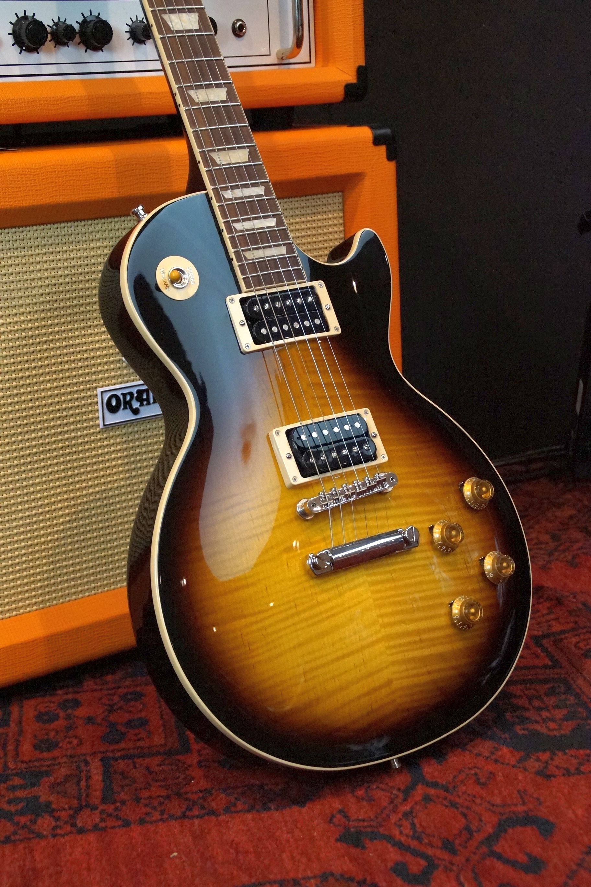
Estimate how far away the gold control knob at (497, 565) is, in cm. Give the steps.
Opposite edges: (498, 551), (498, 584)
Physical span ≈ 2.5 cm
Span in the image = 584 − 551 = 33 px
Focal length ≈ 1480 px
Distance from the camera = focal length × physical span / span in the image = 1480 × 2.5 / 33 = 112.1 cm
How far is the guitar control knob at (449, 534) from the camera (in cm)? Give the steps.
Opposite edges: (430, 532), (463, 532)
Physical span ≈ 2.5 cm
Span in the image = 463 − 430 = 33 px
Distance from the camera = focal length × physical span / span in the image = 1480 × 2.5 / 33 = 112.1 cm
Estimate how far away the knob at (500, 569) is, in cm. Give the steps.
Opposite edges: (497, 551), (497, 584)
Physical span ≈ 2.5 cm
Span in the image = 584 − 551 = 33 px
Distance from the camera = focal length × physical span / span in the image = 1480 × 2.5 / 33 = 112.1 cm
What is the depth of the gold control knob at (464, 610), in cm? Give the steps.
Opposite edges: (465, 595), (465, 630)
Physical span ≈ 2.6 cm
Span in the image = 630 − 595 = 35 px
Distance from the camera = focal length × physical span / span in the image = 1480 × 2.6 / 35 = 109.9 cm
